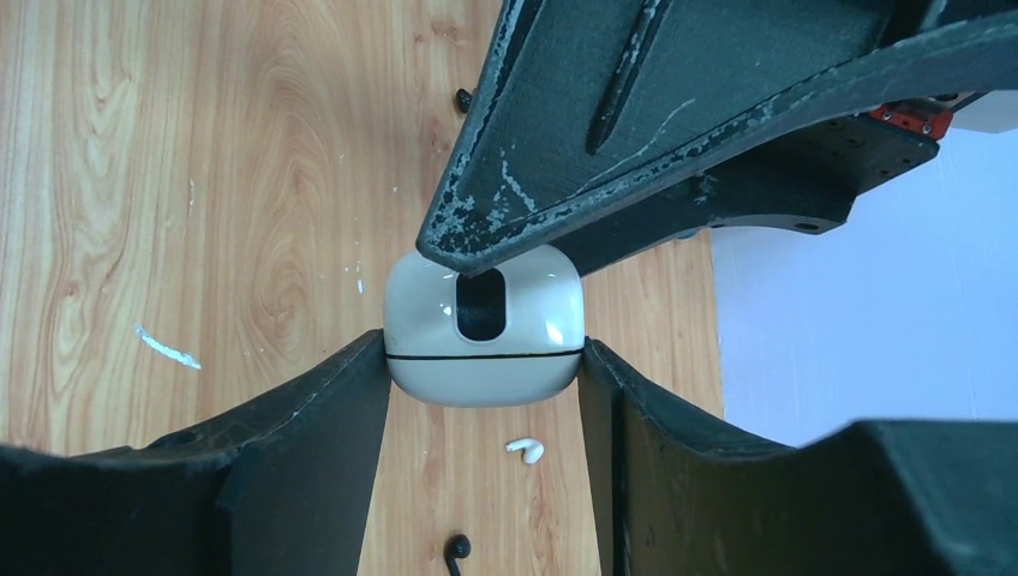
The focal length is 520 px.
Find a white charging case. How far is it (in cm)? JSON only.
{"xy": [485, 333], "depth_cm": 12.7}
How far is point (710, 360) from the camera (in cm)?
62.7
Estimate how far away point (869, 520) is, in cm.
3.5
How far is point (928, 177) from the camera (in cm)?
50.9
